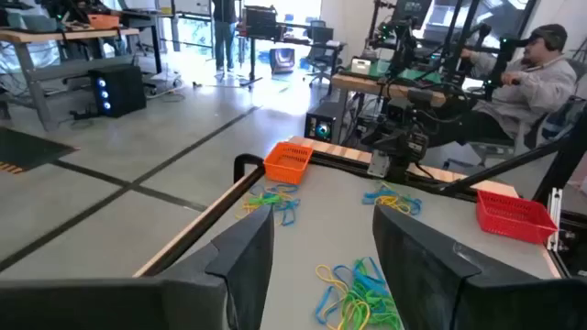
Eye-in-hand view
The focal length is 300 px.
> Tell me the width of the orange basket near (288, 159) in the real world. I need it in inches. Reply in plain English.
Around 4.8 inches, I'd say.
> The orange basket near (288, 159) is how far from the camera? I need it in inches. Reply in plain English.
About 36.2 inches.
